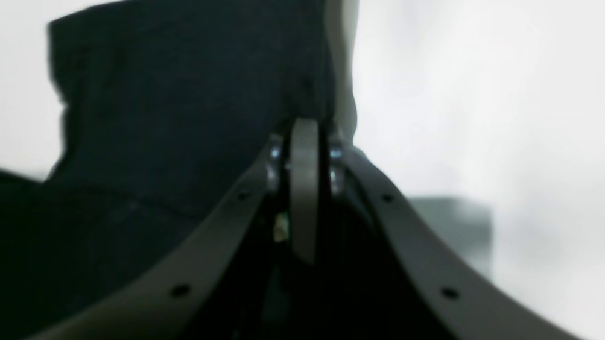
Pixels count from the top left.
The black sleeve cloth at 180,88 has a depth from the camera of 156 millimeters.
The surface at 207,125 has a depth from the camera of 155 millimeters.
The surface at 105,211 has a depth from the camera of 172 millimeters.
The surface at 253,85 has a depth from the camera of 146 millimeters.
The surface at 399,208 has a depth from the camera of 79 millimeters.
